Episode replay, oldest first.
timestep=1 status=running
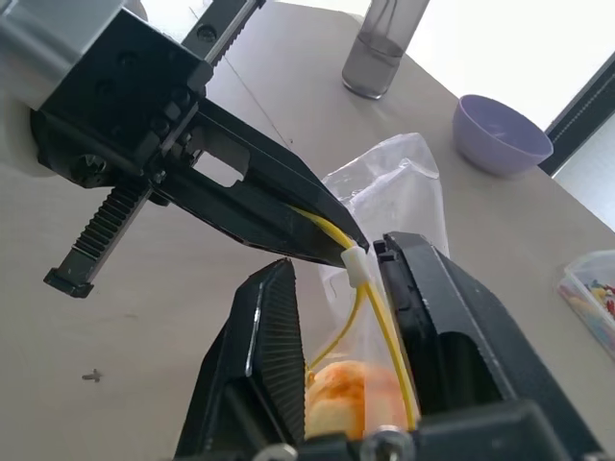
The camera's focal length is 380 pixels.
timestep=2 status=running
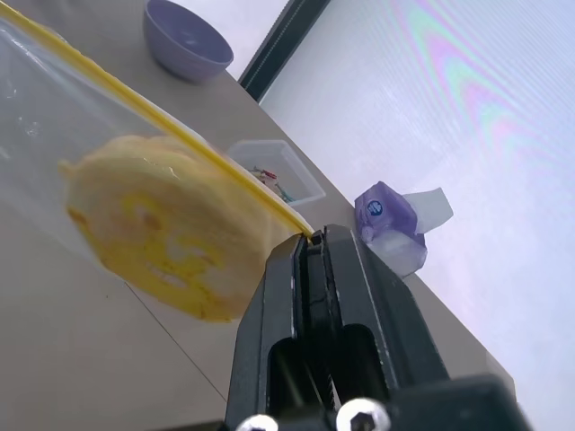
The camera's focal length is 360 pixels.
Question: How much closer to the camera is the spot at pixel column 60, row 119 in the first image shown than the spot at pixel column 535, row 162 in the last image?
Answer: 0.517 m

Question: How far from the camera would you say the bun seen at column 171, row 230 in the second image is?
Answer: About 0.116 m

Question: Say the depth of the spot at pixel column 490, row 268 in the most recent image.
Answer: About 0.687 m

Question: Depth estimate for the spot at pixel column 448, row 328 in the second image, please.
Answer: About 0.547 m

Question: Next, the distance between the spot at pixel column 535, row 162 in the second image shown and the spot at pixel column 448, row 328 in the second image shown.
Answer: About 0.328 m

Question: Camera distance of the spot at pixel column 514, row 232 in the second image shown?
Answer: About 0.650 m

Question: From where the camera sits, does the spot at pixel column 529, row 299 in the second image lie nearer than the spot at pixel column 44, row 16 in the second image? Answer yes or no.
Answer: No

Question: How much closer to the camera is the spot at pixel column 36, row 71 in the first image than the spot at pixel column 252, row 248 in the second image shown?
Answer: 0.027 m

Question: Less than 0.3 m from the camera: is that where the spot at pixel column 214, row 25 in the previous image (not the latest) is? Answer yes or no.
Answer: Yes

